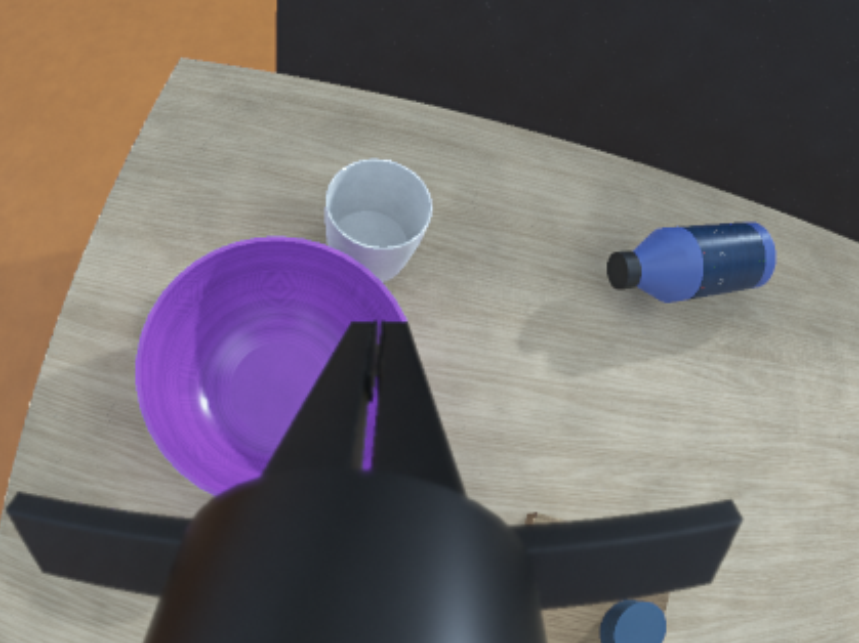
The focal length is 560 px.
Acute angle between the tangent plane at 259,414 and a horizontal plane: 0 degrees
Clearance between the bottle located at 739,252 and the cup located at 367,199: 6.0 inches
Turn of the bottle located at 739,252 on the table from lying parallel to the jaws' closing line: 11 degrees
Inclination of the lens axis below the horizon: 66 degrees
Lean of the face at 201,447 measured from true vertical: 34 degrees
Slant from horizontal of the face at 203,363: 42 degrees
